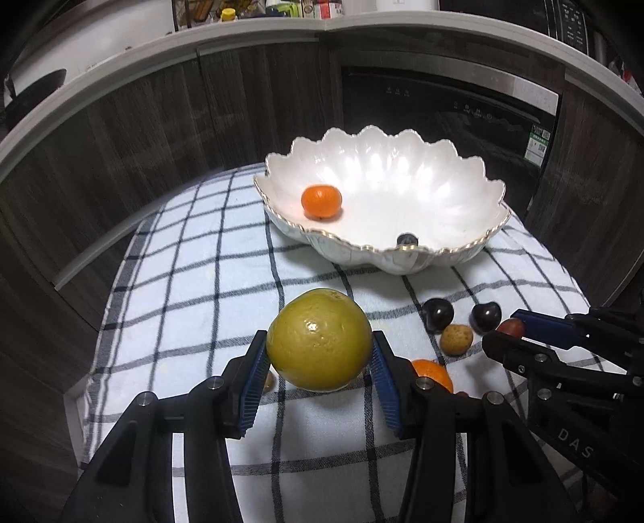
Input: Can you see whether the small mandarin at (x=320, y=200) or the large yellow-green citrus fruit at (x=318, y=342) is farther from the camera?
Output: small mandarin
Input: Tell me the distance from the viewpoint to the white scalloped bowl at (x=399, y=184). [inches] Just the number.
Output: 13.1
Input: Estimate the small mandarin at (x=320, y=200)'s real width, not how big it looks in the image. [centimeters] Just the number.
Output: 4.6
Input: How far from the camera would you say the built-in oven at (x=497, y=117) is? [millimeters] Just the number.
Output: 334
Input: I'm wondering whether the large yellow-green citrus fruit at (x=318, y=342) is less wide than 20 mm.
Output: No
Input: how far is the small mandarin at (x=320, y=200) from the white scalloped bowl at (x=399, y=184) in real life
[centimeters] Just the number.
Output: 14.3
